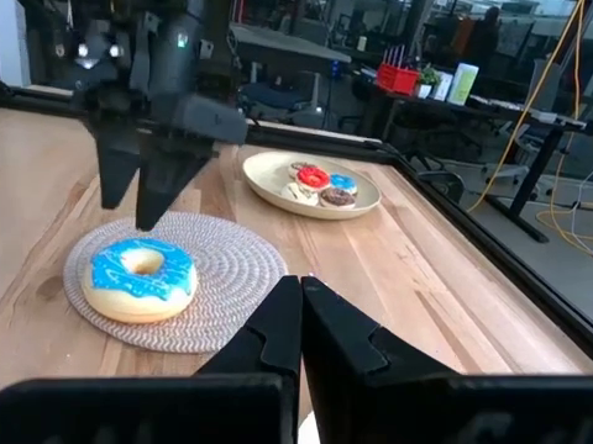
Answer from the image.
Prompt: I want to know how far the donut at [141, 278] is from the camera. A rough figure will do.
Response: 29 cm

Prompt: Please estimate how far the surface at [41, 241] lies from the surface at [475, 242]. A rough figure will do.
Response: 52 cm

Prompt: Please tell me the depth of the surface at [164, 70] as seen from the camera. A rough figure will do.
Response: 27 cm

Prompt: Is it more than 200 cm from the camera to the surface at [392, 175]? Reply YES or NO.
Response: NO

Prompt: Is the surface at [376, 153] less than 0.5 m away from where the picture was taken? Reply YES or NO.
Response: NO

